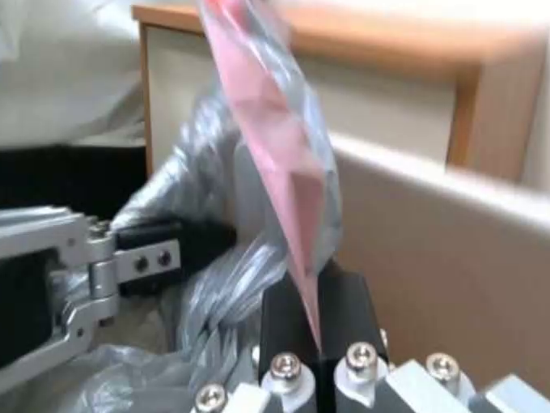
For this image, determine the depth of the spot at pixel (173, 177). [centimetres] Digits only.
16.8
Length of the straight line joining the spot at pixel (150, 27) and the spot at pixel (80, 292)? [centimetres] Digits only.
36.0
Report the depth value at the spot at pixel (80, 292). [centimetres] Digits only.
13.4
Tell me the distance between the camera and the spot at pixel (380, 115). [centimetres] Digits only.
28.6
Can you estimate how far the spot at pixel (173, 177) is from the spot at pixel (137, 290)? [centimetres] Digits only.
3.9
I'm trying to figure out if the spot at pixel (137, 290) or the spot at pixel (150, 27) is closer to the camera. Which?
spot at pixel (137, 290)
How far does the camera sit from the spot at pixel (318, 78)? [centimetres] Digits only.
31.1
What's the camera's distance to the spot at pixel (216, 185)? [centimetres] Digits only.
16.1
